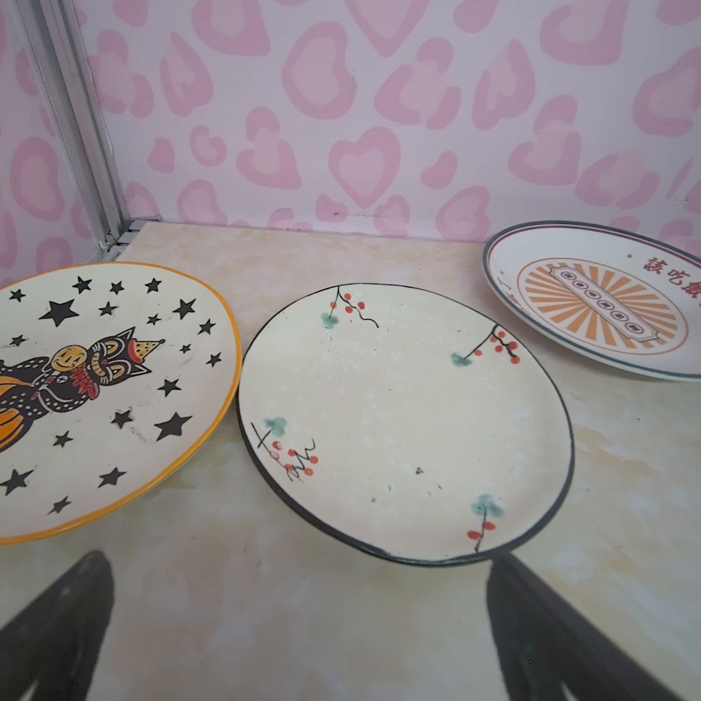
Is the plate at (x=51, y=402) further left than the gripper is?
Yes
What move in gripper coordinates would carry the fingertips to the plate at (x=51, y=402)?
15.2 centimetres left, 5.2 centimetres down, 15.0 centimetres forward
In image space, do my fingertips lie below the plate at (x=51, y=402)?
Yes
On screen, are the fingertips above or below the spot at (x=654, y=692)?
Above
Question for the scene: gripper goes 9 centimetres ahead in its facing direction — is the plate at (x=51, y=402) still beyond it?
Yes
